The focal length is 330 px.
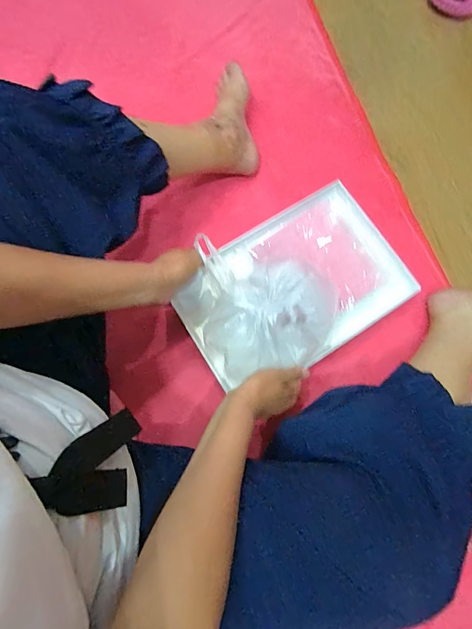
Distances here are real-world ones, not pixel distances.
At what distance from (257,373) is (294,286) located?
0.442ft

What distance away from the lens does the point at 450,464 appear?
350mm

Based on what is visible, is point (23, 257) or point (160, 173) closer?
point (23, 257)

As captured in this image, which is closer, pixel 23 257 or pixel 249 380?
pixel 23 257

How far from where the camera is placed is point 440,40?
72.3cm

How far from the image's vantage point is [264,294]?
0.483 metres

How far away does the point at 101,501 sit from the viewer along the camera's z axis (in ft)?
0.949

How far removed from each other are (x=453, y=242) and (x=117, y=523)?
0.704 meters

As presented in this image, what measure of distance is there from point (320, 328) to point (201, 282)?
22.1cm

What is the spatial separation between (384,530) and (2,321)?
44.8 centimetres

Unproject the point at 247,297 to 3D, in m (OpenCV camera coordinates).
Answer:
(0.020, -0.027, 0.494)

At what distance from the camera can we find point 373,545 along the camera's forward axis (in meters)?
0.329

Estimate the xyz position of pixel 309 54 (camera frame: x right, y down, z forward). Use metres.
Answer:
(0.173, -0.613, 0.741)

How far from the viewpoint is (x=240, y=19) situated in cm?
73.8

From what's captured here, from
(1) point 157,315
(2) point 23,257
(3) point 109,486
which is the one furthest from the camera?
(1) point 157,315

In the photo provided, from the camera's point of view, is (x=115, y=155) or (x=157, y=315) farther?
(x=157, y=315)

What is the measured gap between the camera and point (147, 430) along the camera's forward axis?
0.553 metres

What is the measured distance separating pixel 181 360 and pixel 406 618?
428 millimetres

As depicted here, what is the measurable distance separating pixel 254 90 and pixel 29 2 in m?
0.668

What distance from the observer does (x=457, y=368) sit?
0.472 metres

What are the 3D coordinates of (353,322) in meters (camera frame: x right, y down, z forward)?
(0.205, 0.012, 0.554)

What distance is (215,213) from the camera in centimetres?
66.6

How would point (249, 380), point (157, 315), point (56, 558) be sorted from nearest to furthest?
point (56, 558) → point (249, 380) → point (157, 315)
